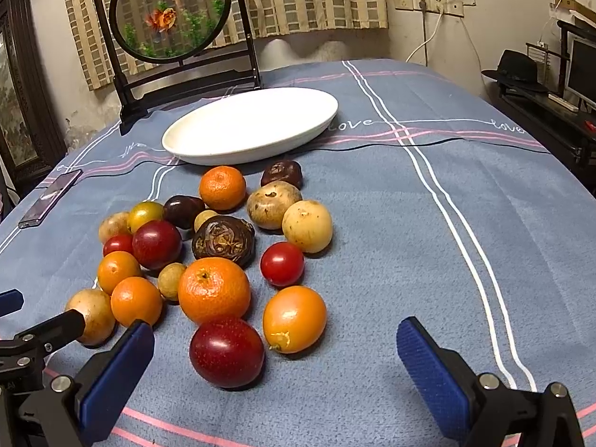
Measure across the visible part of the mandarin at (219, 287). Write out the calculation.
True size ≈ 4.4 cm
Opposite edges: (177, 295), (249, 283)
Apparent size = √((249 − 177)² + (295 − 283)²) = 73 px
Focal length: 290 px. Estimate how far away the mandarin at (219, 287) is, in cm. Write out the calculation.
Depth = focal length × true size ÷ apparent size = 290 × 4.4 ÷ 73 = 17.5 cm
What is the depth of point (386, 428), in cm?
10.9
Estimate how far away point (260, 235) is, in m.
0.24
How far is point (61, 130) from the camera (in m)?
1.32
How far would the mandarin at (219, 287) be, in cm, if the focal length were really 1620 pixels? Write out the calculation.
Depth = focal length × true size ÷ apparent size = 1620 × 4.4 ÷ 73 = 97.6 cm
